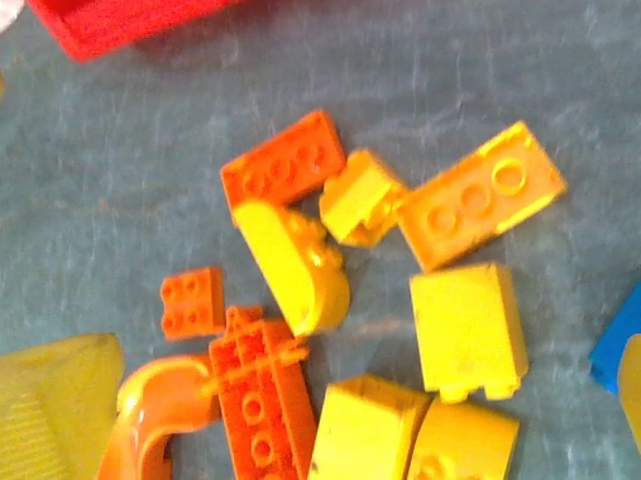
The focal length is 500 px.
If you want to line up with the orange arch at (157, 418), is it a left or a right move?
Left.
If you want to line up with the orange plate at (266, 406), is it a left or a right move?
Left.
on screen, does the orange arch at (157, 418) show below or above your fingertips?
Below.
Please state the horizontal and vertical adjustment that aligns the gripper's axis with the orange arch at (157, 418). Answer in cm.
Left: 10 cm / down: 14 cm.
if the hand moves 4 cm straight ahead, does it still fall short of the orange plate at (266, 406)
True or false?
True.
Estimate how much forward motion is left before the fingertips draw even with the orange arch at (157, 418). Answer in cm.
Around 9 cm.
